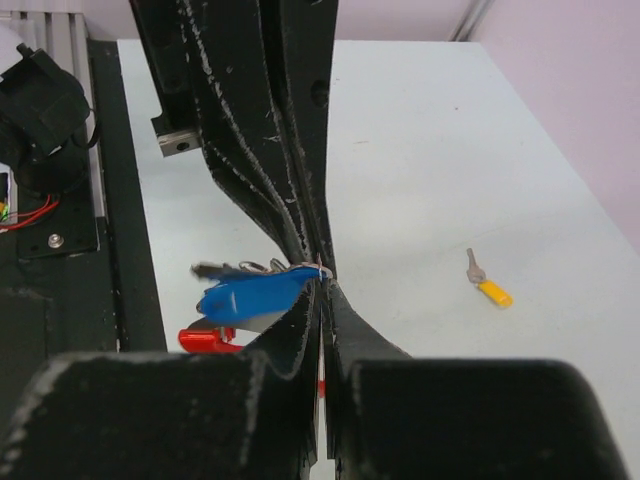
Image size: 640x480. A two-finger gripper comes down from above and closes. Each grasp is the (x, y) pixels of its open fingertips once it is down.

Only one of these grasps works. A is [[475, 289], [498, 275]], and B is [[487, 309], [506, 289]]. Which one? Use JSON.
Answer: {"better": "B", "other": "slips"}

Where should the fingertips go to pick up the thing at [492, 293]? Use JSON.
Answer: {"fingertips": [[470, 281], [522, 313]]}

